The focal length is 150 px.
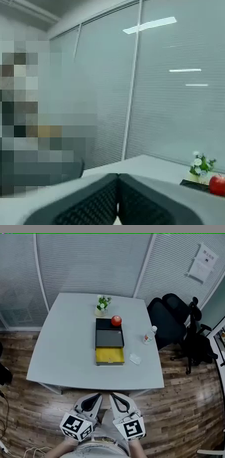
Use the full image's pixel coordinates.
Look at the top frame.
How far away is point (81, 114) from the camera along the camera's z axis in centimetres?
196.2

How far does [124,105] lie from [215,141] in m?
0.896

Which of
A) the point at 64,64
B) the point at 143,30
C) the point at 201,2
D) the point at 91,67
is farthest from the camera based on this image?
the point at 64,64

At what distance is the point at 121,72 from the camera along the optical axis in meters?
1.583

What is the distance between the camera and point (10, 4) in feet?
6.759

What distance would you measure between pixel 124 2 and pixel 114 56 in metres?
0.728

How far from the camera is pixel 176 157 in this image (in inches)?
44.72

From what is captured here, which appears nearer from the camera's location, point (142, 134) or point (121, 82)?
point (142, 134)

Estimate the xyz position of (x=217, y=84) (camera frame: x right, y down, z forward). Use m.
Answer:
(0.780, -0.193, 0.962)

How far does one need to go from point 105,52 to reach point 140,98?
800mm

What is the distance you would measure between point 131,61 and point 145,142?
837 mm

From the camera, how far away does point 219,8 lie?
0.926 metres

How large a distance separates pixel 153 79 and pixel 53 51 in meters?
2.276

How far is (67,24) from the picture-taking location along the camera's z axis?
2497mm

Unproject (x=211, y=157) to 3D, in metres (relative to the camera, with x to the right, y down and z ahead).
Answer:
(0.717, 0.343, 0.962)

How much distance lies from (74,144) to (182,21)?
1.930 m

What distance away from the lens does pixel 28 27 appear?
8.802ft

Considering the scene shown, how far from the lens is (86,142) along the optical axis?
6.065 ft

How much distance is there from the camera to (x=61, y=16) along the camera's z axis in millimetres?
2715

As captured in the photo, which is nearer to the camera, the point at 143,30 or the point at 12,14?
the point at 143,30

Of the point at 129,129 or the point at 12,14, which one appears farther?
the point at 12,14

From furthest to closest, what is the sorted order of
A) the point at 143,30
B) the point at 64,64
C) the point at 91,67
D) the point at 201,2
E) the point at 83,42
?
the point at 64,64 > the point at 83,42 > the point at 91,67 > the point at 143,30 > the point at 201,2

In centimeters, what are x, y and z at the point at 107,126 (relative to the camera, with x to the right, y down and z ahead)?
(-6.1, 14.9, 165.6)
